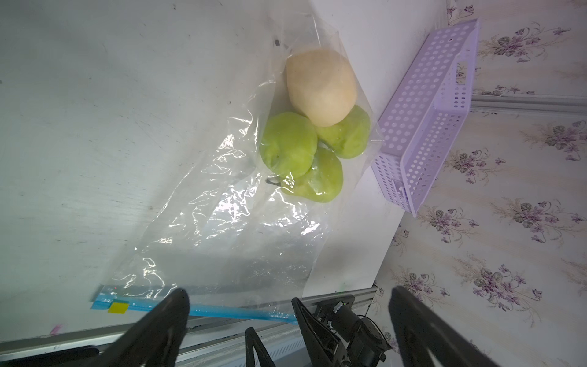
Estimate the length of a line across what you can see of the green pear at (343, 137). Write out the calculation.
Real span ≈ 6.7 cm
Opposite edges: (328, 146), (370, 123)
Span in pixels = √((370 - 328)² + (146 - 123)²) = 48 px
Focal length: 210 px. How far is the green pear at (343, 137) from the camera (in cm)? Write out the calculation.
Depth = focal length × real span / span in pixels = 210 × 6.7 / 48 = 29.3 cm
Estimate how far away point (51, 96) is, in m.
0.139
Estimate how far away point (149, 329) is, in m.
0.071
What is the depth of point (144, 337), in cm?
6.8
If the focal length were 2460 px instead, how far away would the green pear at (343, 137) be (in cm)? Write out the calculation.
Depth = focal length × real span / span in pixels = 2460 × 6.7 / 48 = 343.4 cm
